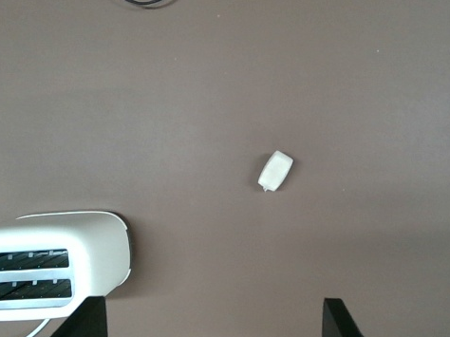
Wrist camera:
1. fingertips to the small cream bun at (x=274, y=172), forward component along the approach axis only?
43.8 cm
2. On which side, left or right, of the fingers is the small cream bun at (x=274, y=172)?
right
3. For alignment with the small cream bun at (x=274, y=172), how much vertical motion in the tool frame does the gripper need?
up 3.8 cm
